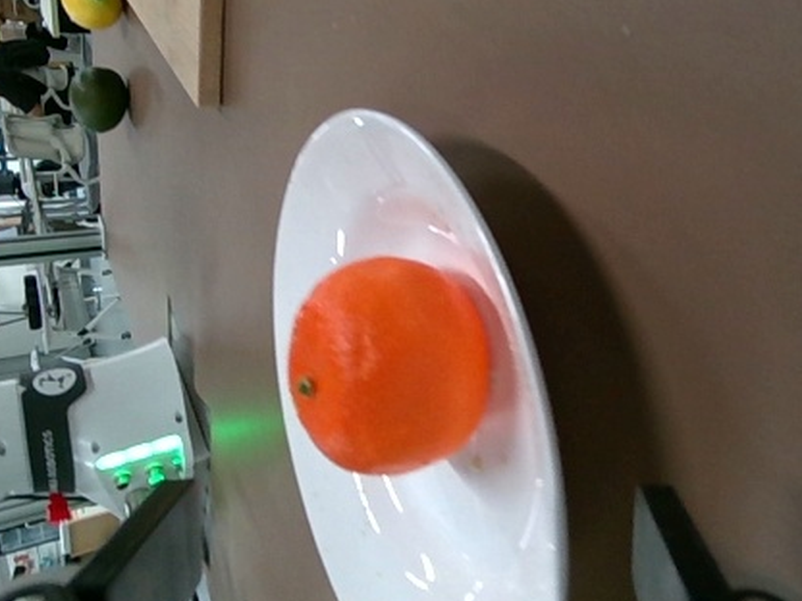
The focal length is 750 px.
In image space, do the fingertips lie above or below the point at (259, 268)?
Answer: Below
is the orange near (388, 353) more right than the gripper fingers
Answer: Nope
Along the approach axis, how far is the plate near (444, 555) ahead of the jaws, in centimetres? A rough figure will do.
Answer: 11 cm
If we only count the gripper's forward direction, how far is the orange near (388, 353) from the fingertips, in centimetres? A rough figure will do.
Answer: 6 cm
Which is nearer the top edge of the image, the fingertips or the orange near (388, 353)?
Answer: The orange near (388, 353)
